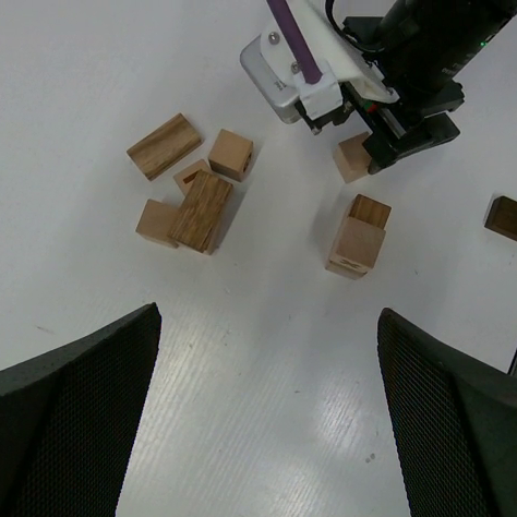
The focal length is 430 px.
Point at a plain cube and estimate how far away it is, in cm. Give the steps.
Location: (232, 152)
Opposite edges: (213, 148), (249, 162)
Size in the image = √((249 - 213)² + (162 - 148)²) = 39 px
True size ≈ 3.3 cm
Depth = focal length × true size / size in the image = 430 × 3.3 / 39 = 36.4 cm
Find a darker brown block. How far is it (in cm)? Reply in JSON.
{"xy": [514, 220], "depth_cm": 38.0}
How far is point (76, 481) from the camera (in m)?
0.092
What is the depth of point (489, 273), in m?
0.387
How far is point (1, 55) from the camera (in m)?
0.390
